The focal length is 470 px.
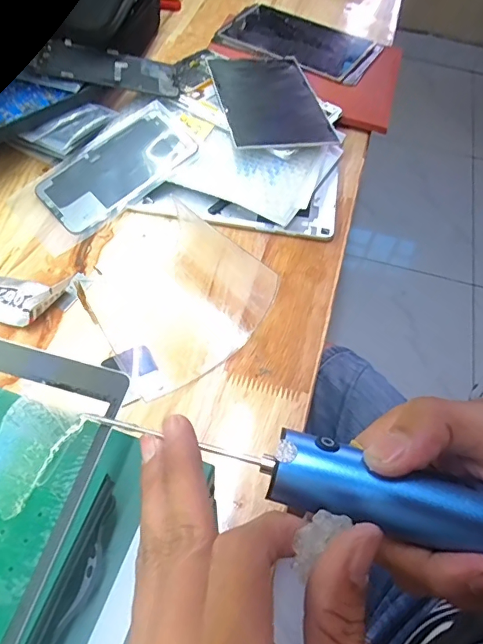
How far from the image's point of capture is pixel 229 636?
12.7cm

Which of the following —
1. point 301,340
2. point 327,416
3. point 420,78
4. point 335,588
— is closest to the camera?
point 335,588

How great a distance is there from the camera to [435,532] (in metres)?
0.180

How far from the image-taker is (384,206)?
1.492 metres

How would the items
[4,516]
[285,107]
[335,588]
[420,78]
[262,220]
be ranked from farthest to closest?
[420,78]
[285,107]
[262,220]
[4,516]
[335,588]

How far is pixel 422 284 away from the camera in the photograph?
1291mm

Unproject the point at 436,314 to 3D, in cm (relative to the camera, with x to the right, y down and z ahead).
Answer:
(53.4, -2.1, 127.2)

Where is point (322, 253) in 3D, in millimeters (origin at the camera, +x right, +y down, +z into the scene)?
(77, -65, 442)

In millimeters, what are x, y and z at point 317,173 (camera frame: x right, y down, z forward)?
(78, -152, 475)

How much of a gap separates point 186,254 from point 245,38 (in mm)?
367

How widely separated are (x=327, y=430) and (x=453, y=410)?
407 mm

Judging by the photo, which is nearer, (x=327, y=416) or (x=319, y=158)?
(x=319, y=158)

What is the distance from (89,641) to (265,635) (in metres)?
0.110

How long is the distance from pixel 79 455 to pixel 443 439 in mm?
148

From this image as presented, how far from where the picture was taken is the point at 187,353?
1.235 ft

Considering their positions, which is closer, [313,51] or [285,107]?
[285,107]

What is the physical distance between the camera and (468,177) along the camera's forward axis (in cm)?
148.8

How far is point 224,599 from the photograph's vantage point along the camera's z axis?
0.134 meters

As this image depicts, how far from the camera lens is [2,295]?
1.262ft

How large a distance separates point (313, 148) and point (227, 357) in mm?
247

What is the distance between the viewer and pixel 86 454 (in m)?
0.199

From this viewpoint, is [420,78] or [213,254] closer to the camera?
[213,254]

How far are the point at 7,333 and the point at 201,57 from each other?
39.8 cm
